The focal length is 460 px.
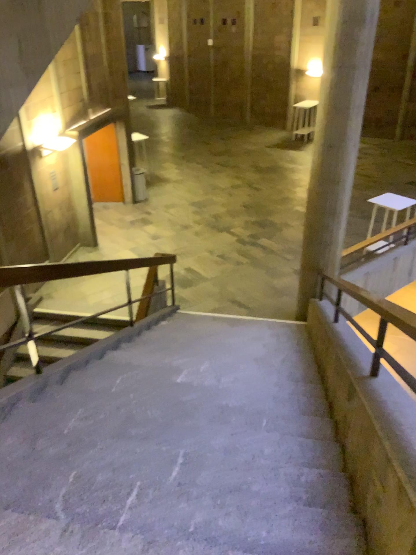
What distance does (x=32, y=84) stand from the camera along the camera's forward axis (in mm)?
3076

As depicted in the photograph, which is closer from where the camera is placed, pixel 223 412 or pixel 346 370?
pixel 346 370

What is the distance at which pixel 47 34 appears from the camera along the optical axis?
3.23m

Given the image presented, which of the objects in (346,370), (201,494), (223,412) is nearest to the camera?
(201,494)

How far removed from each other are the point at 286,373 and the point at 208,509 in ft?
6.89

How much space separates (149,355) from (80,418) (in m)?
1.53

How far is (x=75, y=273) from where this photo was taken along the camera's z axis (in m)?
3.25

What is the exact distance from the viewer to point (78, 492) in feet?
6.37

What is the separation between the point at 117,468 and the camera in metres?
2.14

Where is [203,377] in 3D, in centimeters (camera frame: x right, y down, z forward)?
(-3, 83, 363)

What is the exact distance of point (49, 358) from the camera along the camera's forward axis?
3434 millimetres

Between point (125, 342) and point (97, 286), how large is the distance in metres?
0.74

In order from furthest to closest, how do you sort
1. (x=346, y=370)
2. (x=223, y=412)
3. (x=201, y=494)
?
1. (x=223, y=412)
2. (x=346, y=370)
3. (x=201, y=494)

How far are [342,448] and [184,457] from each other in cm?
81

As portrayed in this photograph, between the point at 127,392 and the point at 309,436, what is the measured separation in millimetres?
1253

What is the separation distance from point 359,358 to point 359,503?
1.20m

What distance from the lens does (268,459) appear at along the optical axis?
232 centimetres

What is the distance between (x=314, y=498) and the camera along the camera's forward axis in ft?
6.49

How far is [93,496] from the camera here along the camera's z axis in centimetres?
191

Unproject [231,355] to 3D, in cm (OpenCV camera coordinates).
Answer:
(23, 79, 434)

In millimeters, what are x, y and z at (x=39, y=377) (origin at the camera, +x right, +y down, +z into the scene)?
(-1128, 709, 3111)
